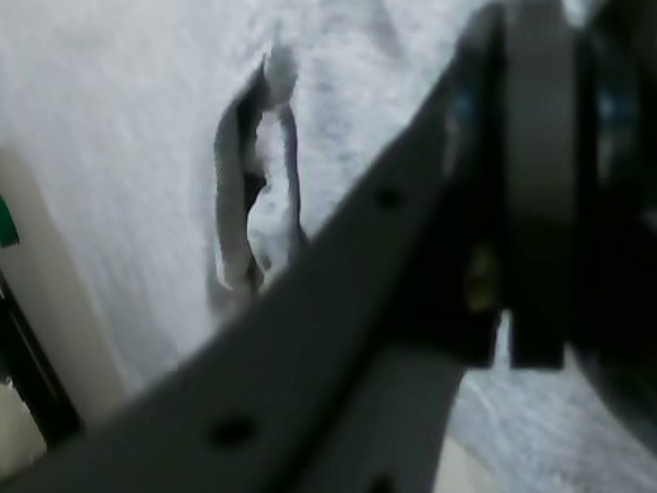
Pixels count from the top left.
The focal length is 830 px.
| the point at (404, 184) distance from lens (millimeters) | 87 |
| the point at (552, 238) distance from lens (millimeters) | 89 |
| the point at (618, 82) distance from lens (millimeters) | 87 |
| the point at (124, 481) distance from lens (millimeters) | 62 |
